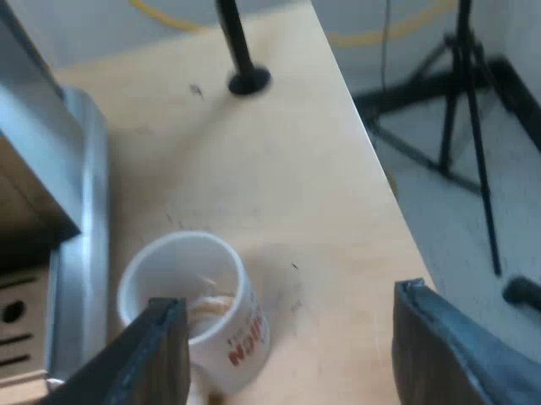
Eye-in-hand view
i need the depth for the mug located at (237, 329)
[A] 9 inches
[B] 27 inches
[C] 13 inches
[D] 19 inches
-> [C]
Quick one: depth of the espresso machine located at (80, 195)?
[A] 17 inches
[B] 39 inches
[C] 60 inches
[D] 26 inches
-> [A]
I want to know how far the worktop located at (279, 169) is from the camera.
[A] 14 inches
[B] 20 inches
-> [B]
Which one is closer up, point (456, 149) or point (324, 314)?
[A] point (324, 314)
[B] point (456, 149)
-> [A]
